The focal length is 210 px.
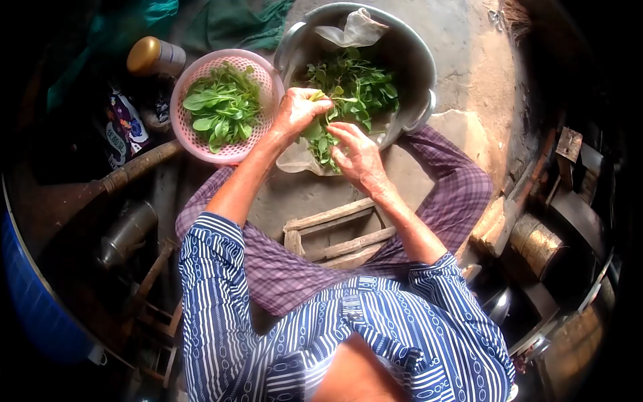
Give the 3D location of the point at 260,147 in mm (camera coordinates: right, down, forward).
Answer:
(-71, -80, 261)

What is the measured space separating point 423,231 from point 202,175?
2.593 feet

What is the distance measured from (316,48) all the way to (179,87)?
0.384m

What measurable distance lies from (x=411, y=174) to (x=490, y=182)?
462 millimetres

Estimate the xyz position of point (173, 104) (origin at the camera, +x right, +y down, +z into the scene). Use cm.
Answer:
(-38.7, -28.4, 41.4)

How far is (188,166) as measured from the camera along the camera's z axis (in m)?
0.703

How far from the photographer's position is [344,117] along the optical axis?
549 millimetres

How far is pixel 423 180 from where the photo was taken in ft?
2.531

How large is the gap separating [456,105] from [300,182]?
728 millimetres

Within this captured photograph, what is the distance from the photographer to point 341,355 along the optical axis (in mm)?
186

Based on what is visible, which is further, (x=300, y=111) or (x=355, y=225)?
(x=355, y=225)

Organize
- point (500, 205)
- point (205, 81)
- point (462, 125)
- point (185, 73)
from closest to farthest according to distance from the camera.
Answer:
point (185, 73) → point (205, 81) → point (462, 125) → point (500, 205)

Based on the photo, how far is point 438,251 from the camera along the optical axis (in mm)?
294

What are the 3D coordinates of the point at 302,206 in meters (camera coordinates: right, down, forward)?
(-0.043, -0.003, 0.788)

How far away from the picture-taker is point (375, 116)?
566mm

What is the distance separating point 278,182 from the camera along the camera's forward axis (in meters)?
0.717

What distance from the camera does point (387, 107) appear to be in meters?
0.531

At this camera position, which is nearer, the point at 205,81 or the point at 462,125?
the point at 205,81

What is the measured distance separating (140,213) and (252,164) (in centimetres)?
82.0

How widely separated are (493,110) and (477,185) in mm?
774

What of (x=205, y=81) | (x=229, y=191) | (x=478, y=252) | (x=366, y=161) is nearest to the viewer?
(x=229, y=191)

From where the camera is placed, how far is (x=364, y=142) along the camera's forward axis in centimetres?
28.5
